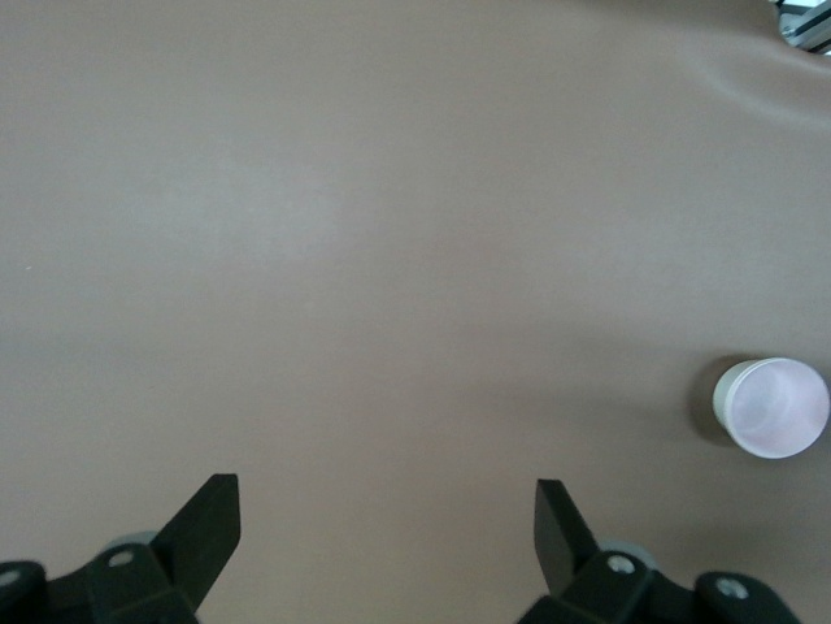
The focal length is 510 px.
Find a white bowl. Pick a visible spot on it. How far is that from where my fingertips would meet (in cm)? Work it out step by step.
Where the fingertips would meet: at (388, 508), depth ≈ 16.4 cm
White bowl: at (771, 403), depth ≈ 61.7 cm
Ahead = object depth − fingertip depth = 61.7 − 16.4 = 45.3 cm
Right of the fingertips ≈ 44.7 cm
Down from the fingertips ≈ 4.4 cm
Straight-line distance = √(ahead² + right² + down²) = √(45.3² + 44.7² + 4.4²) = 63.8 cm
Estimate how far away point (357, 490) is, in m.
0.65
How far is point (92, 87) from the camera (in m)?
0.60
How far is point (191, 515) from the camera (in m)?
0.12
